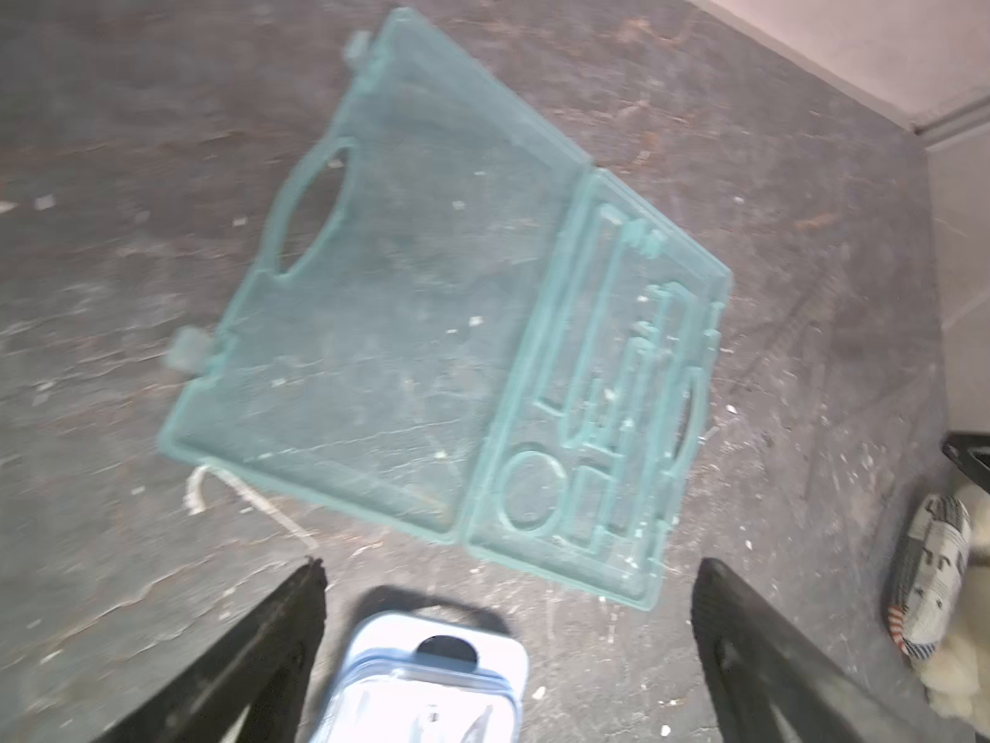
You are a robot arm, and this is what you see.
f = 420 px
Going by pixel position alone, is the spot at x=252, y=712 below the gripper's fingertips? yes
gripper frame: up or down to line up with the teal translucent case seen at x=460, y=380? down
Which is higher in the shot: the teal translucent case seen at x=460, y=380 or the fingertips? the teal translucent case seen at x=460, y=380
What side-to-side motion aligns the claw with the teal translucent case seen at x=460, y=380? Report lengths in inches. left by 1.2 in
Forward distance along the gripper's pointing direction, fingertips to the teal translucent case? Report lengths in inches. approx. 6.2 in
